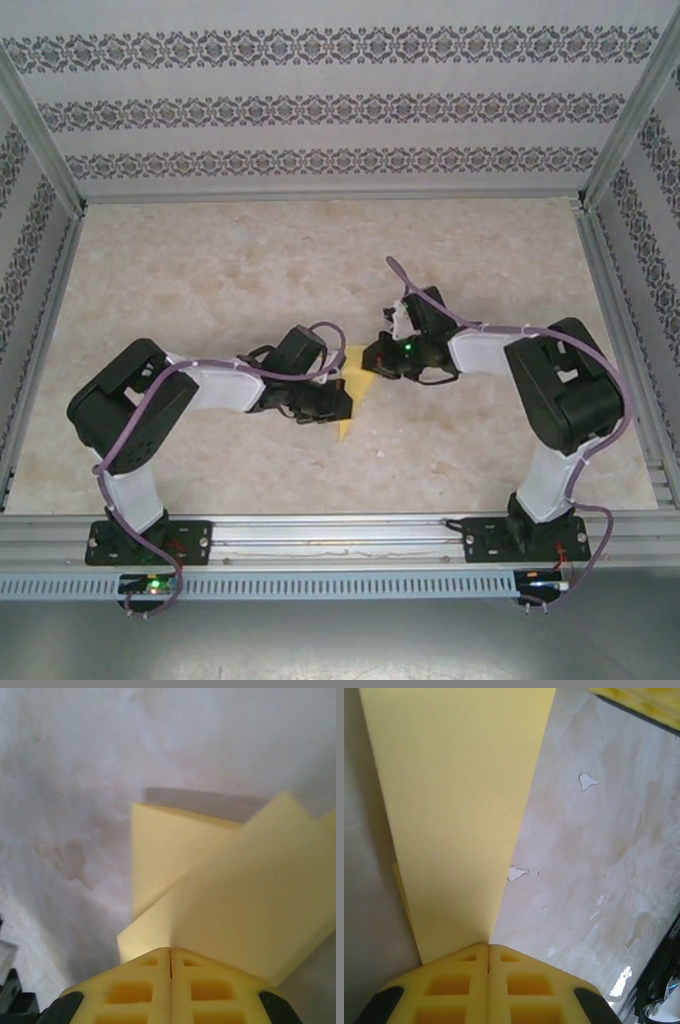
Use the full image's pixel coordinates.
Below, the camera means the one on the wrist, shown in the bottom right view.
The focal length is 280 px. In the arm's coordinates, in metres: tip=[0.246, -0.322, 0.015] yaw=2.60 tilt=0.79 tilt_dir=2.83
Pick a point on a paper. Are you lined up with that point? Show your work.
Paper: at (455, 815)
Going straight down, the gripper lands at: (482, 955)
Gap right in the image ~ -0.014 m
Gap up in the image ~ 0.050 m
Image right, in the arm's axes = (cos(yaw), sin(yaw)) = (cos(2.60), sin(2.60)) = (-0.857, 0.516)
Image up, in the arm's axes = (-sin(yaw), cos(yaw)) = (-0.516, -0.857)
Move = gap right * image right + gap up * image up = -0.014 * (-0.857, 0.516) + 0.050 * (-0.516, -0.857) = (-0.014, -0.050) m
Goal = tip + move = (0.246, -0.322) + (-0.014, -0.050) = (0.232, -0.372) m
Length of the move = sqrt((-0.014)**2 + (-0.050)**2) = 0.052 m
Lined up (within 0.02 m)? 0.052 >= 0.02, so no
